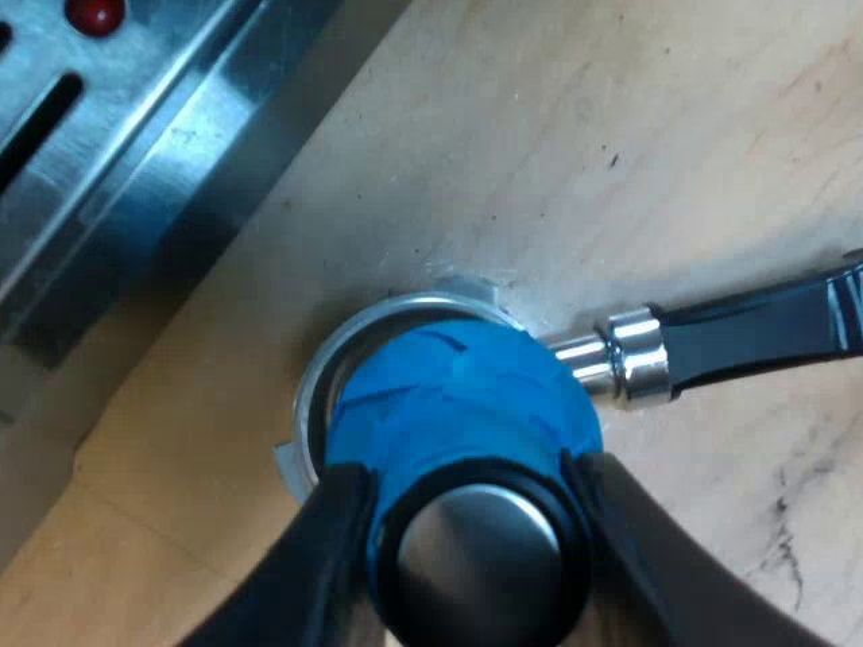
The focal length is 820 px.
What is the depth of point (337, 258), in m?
0.212
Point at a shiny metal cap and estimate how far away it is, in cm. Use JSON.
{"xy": [480, 565], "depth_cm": 8.4}
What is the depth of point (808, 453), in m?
0.229
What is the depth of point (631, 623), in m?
0.075
